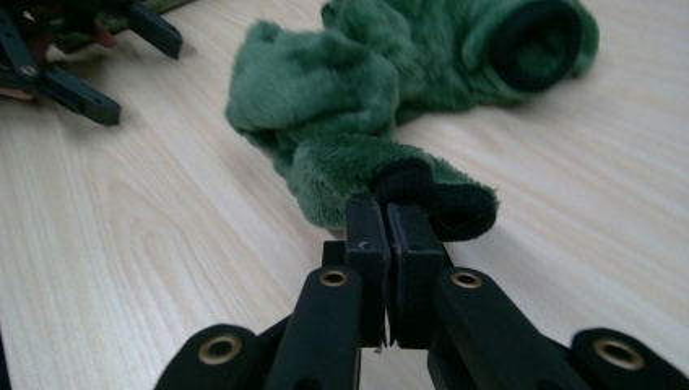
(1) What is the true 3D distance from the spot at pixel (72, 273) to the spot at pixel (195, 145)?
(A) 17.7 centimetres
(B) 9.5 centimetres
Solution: (B)
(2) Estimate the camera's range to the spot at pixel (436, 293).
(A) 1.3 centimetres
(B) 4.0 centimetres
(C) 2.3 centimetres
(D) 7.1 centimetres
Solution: (D)
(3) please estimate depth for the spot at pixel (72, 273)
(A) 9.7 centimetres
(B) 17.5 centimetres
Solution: (B)
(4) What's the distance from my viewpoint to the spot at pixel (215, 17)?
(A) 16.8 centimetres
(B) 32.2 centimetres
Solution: (B)
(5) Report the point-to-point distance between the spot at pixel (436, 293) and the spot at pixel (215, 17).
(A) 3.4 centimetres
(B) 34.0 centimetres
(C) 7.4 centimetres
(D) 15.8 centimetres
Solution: (B)
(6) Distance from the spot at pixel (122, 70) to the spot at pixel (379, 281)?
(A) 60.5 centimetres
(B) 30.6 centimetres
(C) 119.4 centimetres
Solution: (B)
